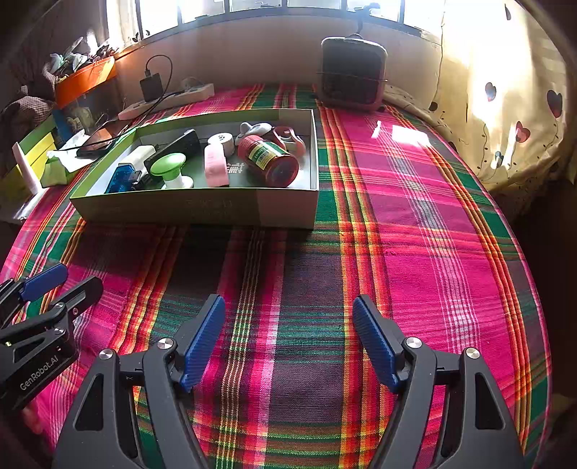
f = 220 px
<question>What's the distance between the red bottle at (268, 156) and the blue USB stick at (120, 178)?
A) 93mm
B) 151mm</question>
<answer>B)</answer>
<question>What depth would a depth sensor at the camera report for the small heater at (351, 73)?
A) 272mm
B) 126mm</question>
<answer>A)</answer>
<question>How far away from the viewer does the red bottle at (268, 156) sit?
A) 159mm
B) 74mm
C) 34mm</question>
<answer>A)</answer>
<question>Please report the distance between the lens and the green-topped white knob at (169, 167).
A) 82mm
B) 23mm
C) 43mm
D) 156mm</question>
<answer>D)</answer>
